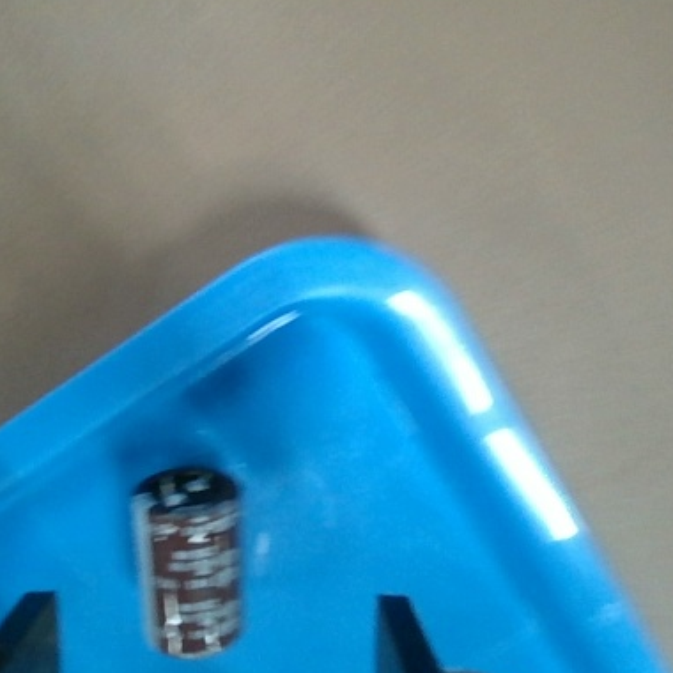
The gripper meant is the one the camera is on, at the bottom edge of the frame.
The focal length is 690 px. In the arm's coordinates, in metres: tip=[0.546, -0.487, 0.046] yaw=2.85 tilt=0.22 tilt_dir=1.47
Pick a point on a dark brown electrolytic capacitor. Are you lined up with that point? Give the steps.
Dark brown electrolytic capacitor: at (186, 560)
Where the gripper would land: (217, 583)
Gap right in the picture ~ -0.008 m
Gap up in the picture ~ 0.008 m
Picture right, in the arm's axes = (cos(yaw), sin(yaw)) = (cos(2.85), sin(2.85)) = (-0.958, 0.287)
Picture up, in the arm's axes = (-sin(yaw), cos(yaw)) = (-0.287, -0.958)
Move = gap right * picture right + gap up * picture up = -0.008 * (-0.958, 0.287) + 0.008 * (-0.287, -0.958) = (0.005, -0.010) m
New position = tip + move = (0.546, -0.487) + (0.005, -0.010) = (0.551, -0.497) m
Length of the move = sqrt(0.005**2 + (-0.010)**2) = 0.011 m
Lined up (within 0.02 m)? 0.011 < 0.02, so yes
